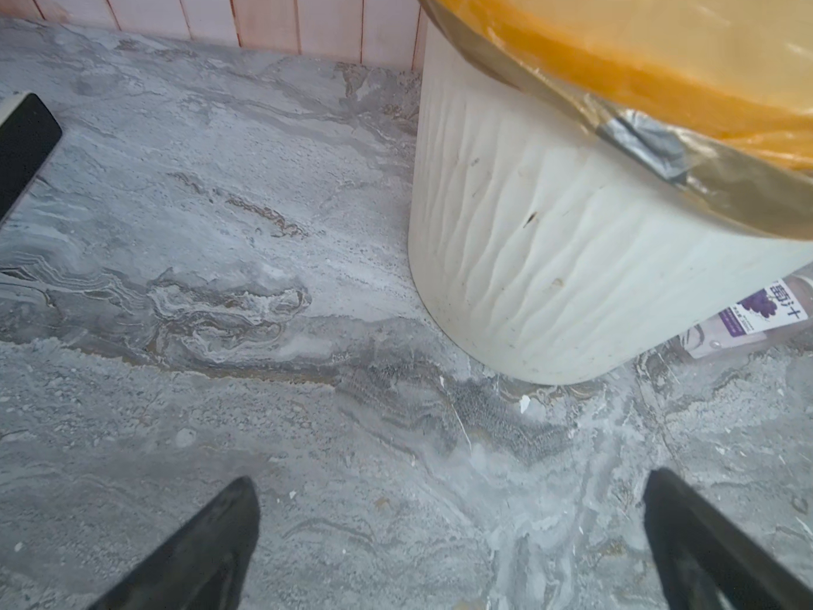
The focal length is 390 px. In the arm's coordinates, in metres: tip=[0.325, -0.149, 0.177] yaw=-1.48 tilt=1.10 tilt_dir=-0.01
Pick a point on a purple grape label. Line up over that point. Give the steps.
Purple grape label: pixel (753, 315)
Going straight down, the gripper lands at: (389, 543)
Offset right in the image: about 0.282 m
Offset up in the image: about 0.146 m
Image right, in the arm's axes = (cos(yaw), sin(yaw)) = (cos(-1.48), sin(-1.48)) = (0.091, -0.996)
Image up, in the arm's axes = (-sin(yaw), cos(yaw)) = (0.996, 0.091)
Move = offset right * image right + offset up * image up = 0.282 * (0.091, -0.996) + 0.146 * (0.996, 0.091) = (0.171, -0.268) m
New position = tip + move = (0.325, -0.149) + (0.171, -0.268) = (0.496, -0.417) m
Distance to move = sqrt(0.171^2 + (-0.268)^2) = 0.318 m
Lined up to begin with (within 0.02 m)? 0.318 >= 0.02, so no
